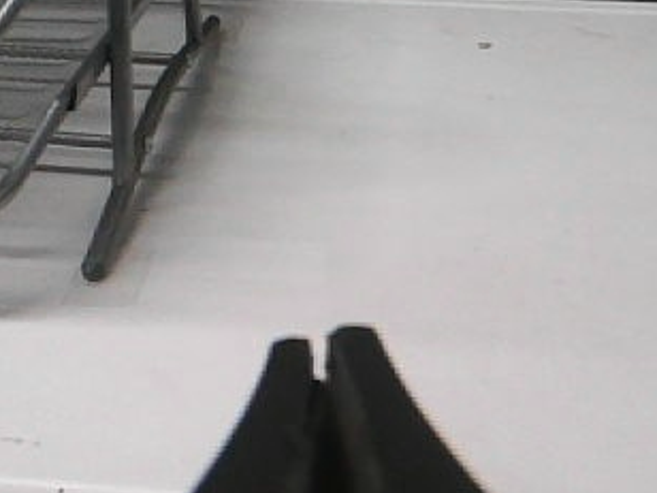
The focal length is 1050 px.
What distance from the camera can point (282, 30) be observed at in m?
0.666

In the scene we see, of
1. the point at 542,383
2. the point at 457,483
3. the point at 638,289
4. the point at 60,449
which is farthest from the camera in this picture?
the point at 638,289

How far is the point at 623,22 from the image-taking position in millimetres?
683

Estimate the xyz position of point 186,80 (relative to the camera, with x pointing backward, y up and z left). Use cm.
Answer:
(-60.5, 9.7, 8.3)

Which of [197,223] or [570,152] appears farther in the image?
[570,152]

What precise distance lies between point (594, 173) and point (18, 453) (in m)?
0.304

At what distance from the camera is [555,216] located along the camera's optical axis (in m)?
0.490

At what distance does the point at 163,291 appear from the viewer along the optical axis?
17.16 inches

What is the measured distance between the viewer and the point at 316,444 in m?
0.090

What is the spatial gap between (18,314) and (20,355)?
2.6 cm

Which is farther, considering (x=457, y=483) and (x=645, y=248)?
(x=645, y=248)

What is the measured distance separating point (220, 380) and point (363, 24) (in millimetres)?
350

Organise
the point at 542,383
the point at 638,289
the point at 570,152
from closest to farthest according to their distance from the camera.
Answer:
the point at 542,383 → the point at 638,289 → the point at 570,152

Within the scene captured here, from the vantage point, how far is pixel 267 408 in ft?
0.315

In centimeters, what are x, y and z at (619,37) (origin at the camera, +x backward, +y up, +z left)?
(-66.3, 13.3, -18.6)

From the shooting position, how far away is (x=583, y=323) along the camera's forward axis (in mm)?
424

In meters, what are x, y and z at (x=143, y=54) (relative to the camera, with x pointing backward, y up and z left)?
(-0.588, 0.109, 0.105)

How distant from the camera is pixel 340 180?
0.514 metres

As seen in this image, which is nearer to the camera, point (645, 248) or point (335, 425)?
point (335, 425)

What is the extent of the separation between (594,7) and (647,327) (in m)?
0.345

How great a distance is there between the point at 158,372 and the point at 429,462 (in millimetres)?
318

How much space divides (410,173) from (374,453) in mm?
437

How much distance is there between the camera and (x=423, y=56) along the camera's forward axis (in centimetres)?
63.5
